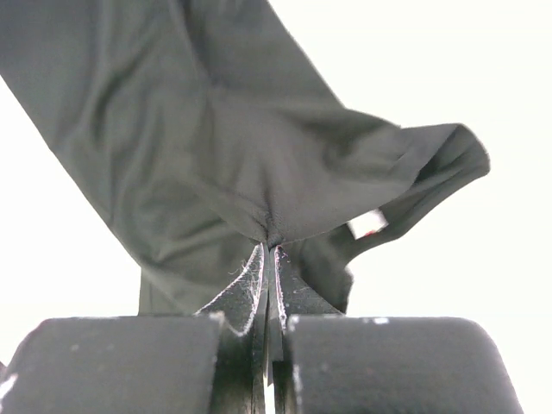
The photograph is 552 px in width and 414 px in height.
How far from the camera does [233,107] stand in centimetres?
29.6

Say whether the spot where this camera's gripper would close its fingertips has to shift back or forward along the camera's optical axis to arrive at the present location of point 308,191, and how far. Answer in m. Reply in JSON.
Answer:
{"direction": "forward", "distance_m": 0.129}

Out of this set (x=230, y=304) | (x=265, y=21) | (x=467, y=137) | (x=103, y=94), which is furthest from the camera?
(x=103, y=94)

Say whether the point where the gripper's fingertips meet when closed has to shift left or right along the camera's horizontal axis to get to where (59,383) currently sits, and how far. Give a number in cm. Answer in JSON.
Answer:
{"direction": "left", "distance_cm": 1.8}

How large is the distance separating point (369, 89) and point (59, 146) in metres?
0.301

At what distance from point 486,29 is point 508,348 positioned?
0.864 ft

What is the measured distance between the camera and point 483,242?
279 mm

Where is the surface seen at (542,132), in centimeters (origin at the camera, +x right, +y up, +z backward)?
(21.2, 6.0, -26.3)

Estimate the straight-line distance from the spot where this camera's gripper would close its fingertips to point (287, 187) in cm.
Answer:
13.7

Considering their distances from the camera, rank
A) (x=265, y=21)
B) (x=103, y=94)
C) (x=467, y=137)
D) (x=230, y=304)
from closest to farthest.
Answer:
(x=230, y=304) → (x=467, y=137) → (x=265, y=21) → (x=103, y=94)

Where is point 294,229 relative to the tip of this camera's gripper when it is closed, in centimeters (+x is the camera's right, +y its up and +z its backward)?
(1.9, 0.3, -13.1)

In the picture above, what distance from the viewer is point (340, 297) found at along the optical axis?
0.977 feet

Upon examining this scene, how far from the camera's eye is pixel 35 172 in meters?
0.340

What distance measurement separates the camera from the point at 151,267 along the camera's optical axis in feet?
1.056

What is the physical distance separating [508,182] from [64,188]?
0.407 meters

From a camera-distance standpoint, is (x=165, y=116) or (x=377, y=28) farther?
(x=165, y=116)

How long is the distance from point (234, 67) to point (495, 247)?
0.886ft

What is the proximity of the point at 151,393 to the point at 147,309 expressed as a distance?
1.101 feet

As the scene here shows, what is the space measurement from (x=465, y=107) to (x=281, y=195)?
165mm

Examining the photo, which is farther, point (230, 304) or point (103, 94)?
point (103, 94)

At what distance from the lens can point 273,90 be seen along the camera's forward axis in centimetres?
29.2

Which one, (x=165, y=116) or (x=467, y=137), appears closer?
(x=467, y=137)

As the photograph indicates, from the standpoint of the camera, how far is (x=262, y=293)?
0.306ft

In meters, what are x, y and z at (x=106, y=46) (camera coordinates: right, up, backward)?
(-0.158, 0.152, -0.314)

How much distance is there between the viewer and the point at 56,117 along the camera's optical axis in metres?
0.330

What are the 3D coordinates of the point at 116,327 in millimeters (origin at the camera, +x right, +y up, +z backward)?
(-16, -12, -34)

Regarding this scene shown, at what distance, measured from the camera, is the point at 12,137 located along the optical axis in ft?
1.115
